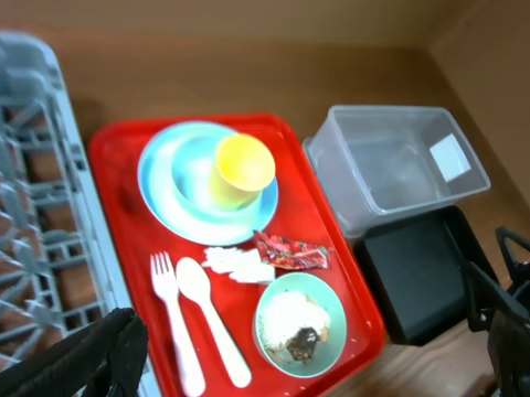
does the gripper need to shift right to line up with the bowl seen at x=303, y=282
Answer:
Nope
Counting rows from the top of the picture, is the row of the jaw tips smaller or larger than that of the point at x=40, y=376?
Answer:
The row number is smaller for the jaw tips.
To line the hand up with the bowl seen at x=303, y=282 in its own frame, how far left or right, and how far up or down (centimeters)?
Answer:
Move 1.9 centimeters left and 23.2 centimeters down.
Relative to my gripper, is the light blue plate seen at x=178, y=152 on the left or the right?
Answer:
Looks like left.
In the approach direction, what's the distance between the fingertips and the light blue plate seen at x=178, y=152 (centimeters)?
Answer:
Estimated 35.3 centimeters.
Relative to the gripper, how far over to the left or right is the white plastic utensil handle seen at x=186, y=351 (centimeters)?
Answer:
14.1 centimeters left, more or less.
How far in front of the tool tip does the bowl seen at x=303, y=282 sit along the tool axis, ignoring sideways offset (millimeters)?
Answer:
Close to 302 millimeters.
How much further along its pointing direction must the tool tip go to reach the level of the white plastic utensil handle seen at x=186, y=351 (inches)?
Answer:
About 7.9 inches along the axis.
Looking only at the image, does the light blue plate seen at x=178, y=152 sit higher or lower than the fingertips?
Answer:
The light blue plate seen at x=178, y=152 is higher in the image.
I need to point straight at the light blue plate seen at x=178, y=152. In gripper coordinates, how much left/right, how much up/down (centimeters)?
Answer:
Shift 17.3 centimeters left and 7.1 centimeters down.
